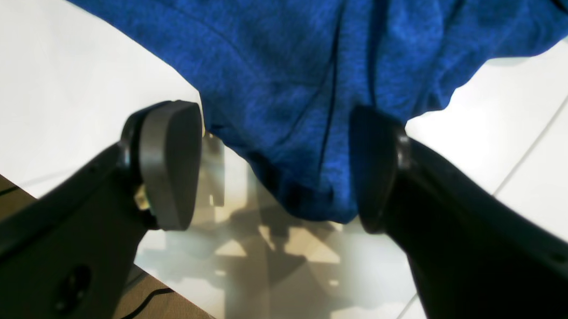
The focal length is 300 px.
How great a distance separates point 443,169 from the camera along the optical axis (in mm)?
75

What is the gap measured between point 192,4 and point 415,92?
11.7 cm

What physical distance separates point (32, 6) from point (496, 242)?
251mm

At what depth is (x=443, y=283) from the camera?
69 mm

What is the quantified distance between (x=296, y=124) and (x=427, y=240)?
0.248 ft

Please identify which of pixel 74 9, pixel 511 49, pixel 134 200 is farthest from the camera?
pixel 74 9

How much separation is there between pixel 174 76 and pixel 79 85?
0.066 m

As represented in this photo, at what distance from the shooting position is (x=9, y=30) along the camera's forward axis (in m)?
0.177

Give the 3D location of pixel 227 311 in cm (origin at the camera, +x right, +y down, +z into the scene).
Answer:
(-3.6, 9.6, 18.7)

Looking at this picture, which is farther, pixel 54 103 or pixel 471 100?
pixel 54 103

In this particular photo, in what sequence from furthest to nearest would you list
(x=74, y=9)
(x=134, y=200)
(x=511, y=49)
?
(x=74, y=9) → (x=511, y=49) → (x=134, y=200)

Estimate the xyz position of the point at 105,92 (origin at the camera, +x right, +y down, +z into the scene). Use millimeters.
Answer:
(-108, -41, 173)

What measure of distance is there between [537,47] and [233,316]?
0.687 feet

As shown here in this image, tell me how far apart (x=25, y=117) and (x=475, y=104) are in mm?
265

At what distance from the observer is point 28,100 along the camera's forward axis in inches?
7.24

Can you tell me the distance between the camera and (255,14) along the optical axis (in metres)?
0.143

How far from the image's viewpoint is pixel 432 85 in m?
0.114

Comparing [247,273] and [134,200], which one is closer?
[134,200]

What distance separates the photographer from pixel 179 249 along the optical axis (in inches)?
7.26

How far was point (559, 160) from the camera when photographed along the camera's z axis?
13.9cm

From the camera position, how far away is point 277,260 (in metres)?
0.174

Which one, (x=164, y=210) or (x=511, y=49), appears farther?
(x=511, y=49)

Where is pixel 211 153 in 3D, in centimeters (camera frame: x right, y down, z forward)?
(-4.2, -0.4, 16.8)
